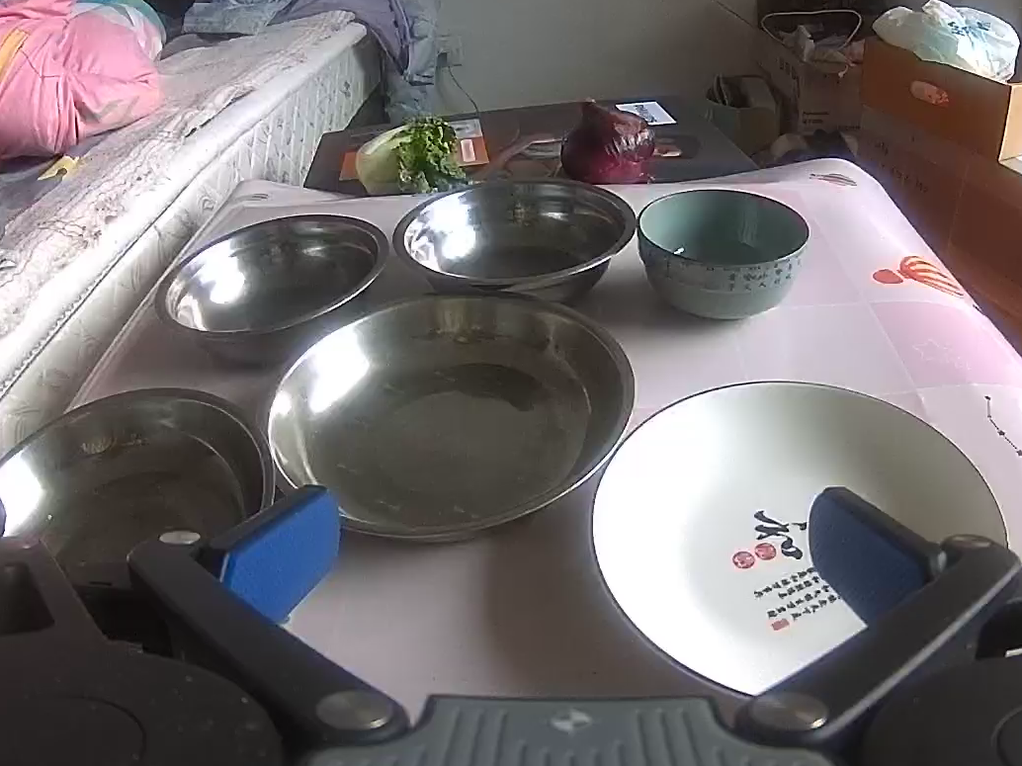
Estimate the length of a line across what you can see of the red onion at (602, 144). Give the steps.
Physical span ~ 9.4 cm
Edge pixels: (567, 136), (651, 157)
Apparent span = sqrt((651 - 567)**2 + (157 - 136)**2) = 87 px
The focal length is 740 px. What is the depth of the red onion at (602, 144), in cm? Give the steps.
Depth = focal length * physical span / apparent span = 740 * 9.4 / 87 = 80.0 cm
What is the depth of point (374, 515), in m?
0.35
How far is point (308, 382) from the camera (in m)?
0.42
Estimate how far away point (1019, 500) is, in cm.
33.5
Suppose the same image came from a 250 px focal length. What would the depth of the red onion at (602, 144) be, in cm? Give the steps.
Depth = focal length * physical span / apparent span = 250 * 9.4 / 87 = 27.0 cm
